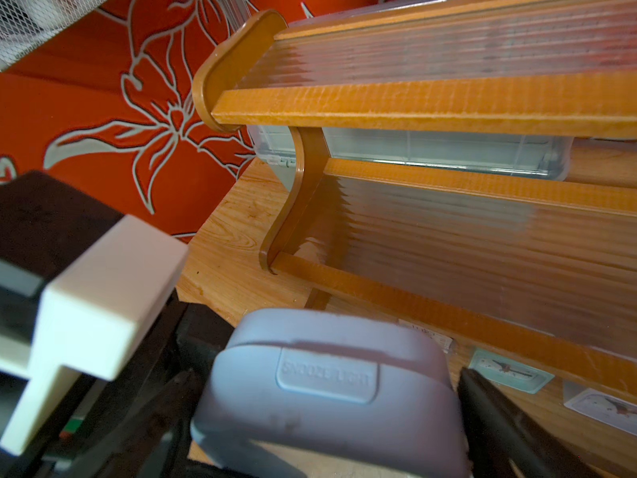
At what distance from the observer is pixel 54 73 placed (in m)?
0.390

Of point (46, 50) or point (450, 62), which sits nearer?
point (450, 62)

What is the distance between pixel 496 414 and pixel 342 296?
160 millimetres

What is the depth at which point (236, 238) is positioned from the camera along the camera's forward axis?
53.8 centimetres

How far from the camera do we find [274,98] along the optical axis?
15.8 cm

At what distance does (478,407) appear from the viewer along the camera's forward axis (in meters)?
0.084

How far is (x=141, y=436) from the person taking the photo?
0.231ft

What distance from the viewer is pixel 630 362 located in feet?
0.487

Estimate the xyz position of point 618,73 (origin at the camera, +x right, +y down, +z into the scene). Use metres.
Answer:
(0.104, -0.053, 0.087)

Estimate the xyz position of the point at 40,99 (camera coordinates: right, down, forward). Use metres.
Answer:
(-0.393, -0.184, 0.386)

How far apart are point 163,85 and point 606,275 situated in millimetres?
655

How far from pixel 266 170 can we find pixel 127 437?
590 millimetres

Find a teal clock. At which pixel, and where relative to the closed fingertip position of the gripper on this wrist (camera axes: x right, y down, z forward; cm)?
(507, 371), offset (17.8, 6.9, 15.8)

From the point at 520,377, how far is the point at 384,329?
25.8 centimetres

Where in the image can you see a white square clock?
(622,409)

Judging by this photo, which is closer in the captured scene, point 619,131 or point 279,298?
point 619,131

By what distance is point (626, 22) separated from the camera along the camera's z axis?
0.354ft

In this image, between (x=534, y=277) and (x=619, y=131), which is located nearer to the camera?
(x=619, y=131)

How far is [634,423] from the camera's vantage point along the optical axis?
0.729ft
